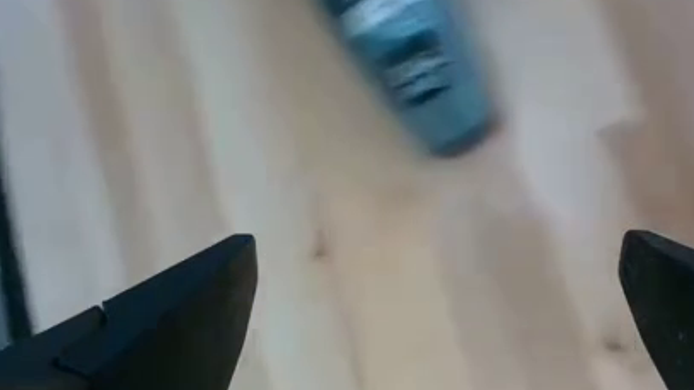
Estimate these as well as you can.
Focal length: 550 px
**Question:** Which object lies further away from the lens, point (647, 84) or point (433, 317)?
**Answer:** point (433, 317)

**Question:** Distance of point (433, 317) relative to point (454, 155)?
**Answer:** 2.5 inches

**Question:** Depth of point (454, 155) from the viewer?
**Answer:** 8.3 inches

**Question:** What distance separates point (241, 186) from the camera?
**Answer:** 10.1 inches

**Question:** Depth of point (278, 315) from the viewer?
**Answer:** 9.7 inches

**Question:** Quick one: depth of point (641, 29)?
**Answer:** 7.1 inches

**Question:** Depth estimate for point (311, 242), please.
**Answer:** 9.5 inches

